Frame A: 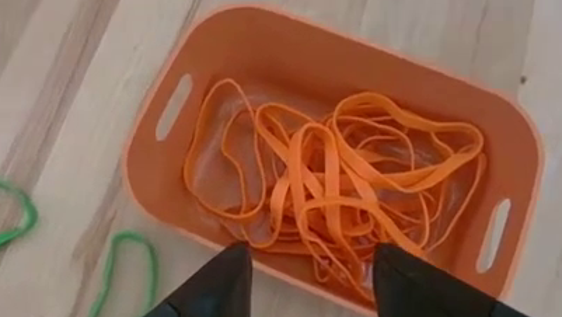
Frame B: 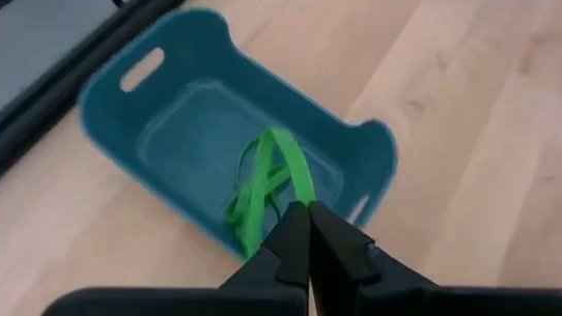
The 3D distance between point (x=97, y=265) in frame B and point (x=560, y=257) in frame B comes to 29.7 centimetres.
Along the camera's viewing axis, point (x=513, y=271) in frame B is 21.9 centimetres out.
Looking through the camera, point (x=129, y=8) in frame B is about 23.3 centimetres away.
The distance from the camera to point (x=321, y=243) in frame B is 8.2 centimetres.
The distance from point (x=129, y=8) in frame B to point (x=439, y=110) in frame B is 23.8 centimetres.
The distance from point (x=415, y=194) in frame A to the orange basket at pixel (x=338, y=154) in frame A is 3.8 centimetres.
